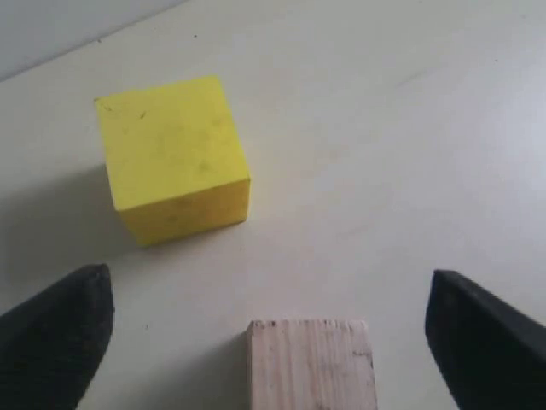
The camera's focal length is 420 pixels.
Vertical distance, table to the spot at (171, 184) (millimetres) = 59
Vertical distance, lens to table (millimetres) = 231
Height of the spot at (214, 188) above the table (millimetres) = 56
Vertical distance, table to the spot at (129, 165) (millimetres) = 58
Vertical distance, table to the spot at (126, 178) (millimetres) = 58
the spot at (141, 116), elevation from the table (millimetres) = 58
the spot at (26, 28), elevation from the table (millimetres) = 27
